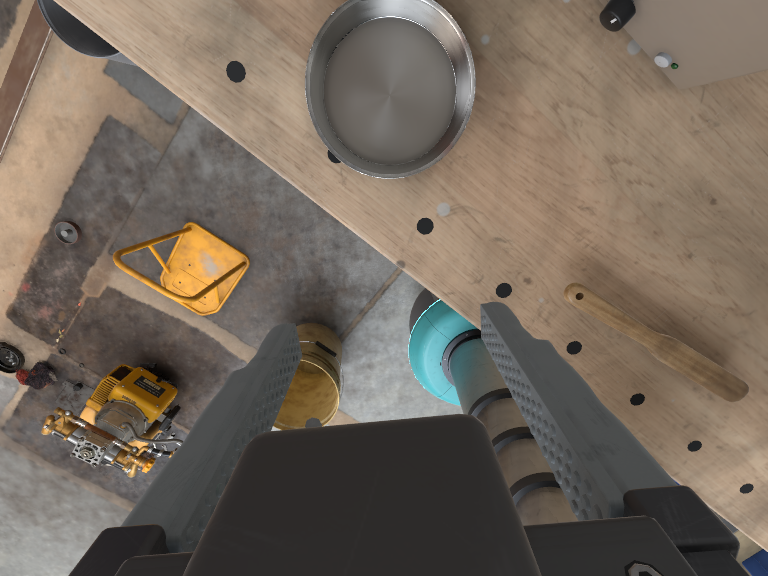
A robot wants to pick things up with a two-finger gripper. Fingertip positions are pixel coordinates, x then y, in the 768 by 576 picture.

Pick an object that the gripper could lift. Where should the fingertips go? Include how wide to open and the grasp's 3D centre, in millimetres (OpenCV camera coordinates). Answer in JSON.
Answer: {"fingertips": [[630, 351], [660, 318]], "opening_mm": 50, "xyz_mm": [309, 56, 444]}

